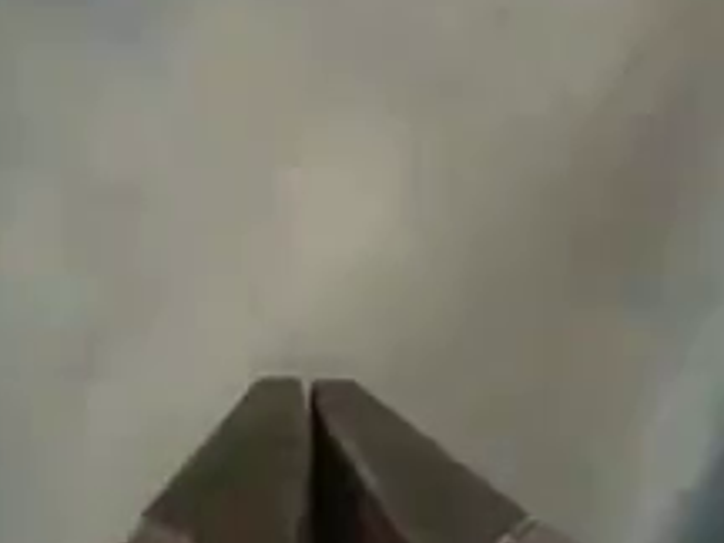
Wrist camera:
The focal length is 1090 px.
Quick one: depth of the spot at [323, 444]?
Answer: about 3.6 in
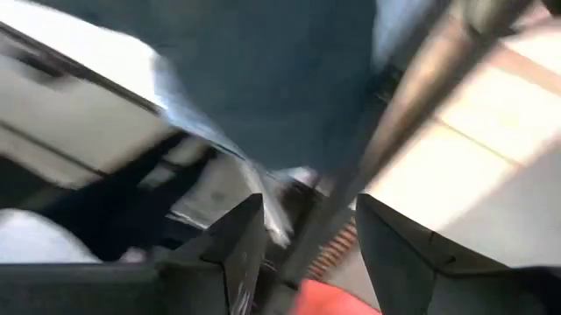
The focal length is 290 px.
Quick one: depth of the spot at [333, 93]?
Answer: about 11.5 in
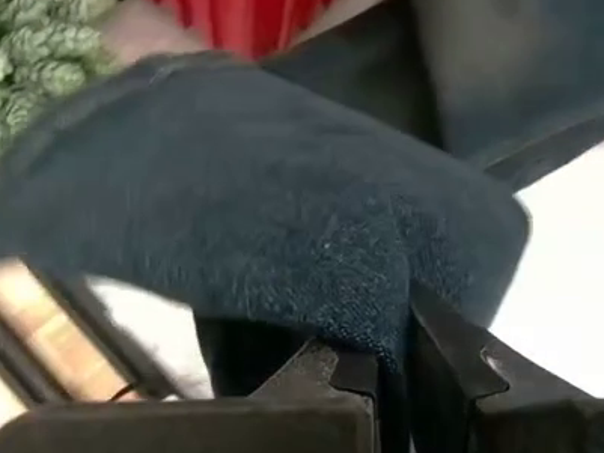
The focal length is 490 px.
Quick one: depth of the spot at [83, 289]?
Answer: about 14.1 in
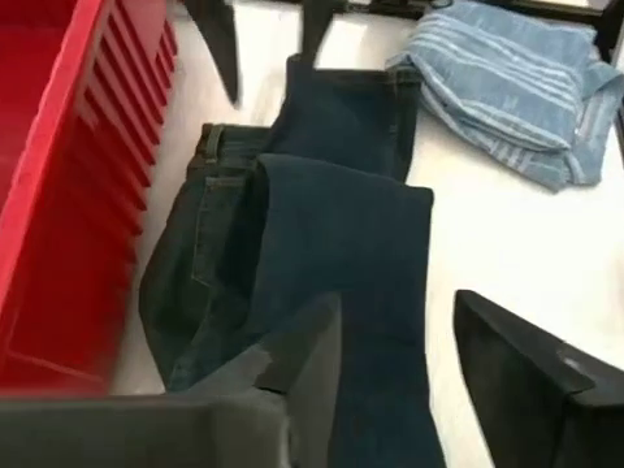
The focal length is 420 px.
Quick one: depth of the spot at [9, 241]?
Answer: about 10.1 in
